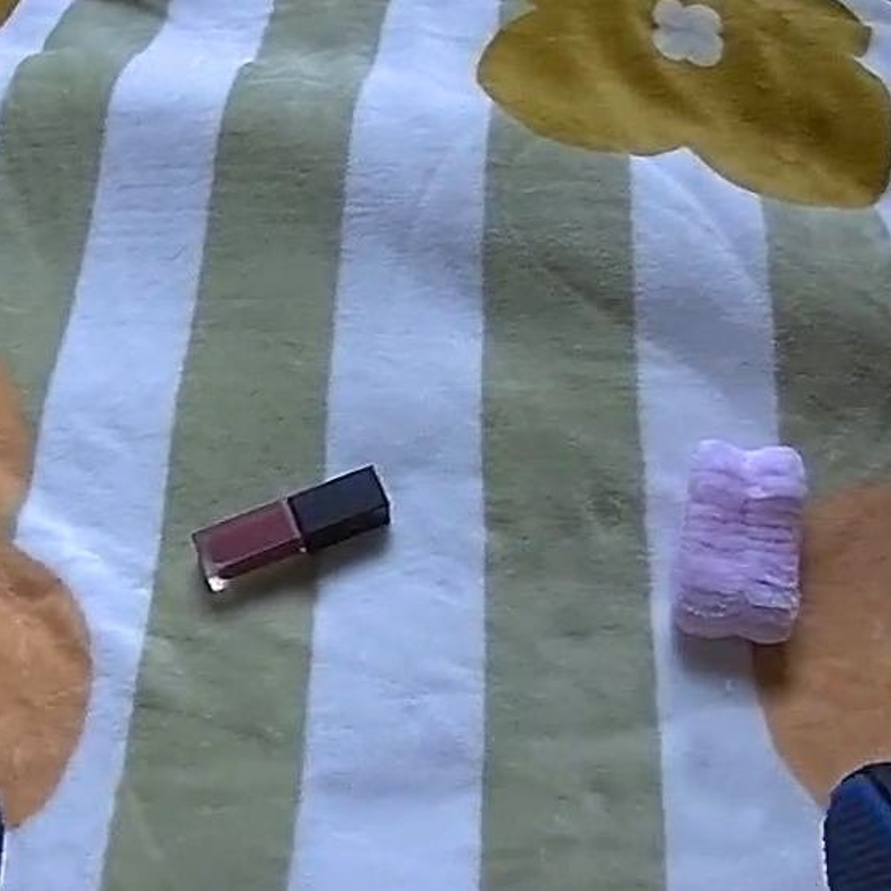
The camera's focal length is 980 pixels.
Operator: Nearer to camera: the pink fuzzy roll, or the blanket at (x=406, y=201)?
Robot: the pink fuzzy roll
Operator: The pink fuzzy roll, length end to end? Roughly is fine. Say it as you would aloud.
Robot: eight centimetres
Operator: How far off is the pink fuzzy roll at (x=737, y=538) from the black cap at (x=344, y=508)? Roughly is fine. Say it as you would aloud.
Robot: sixteen centimetres
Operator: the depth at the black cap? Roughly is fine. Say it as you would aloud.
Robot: forty-one centimetres
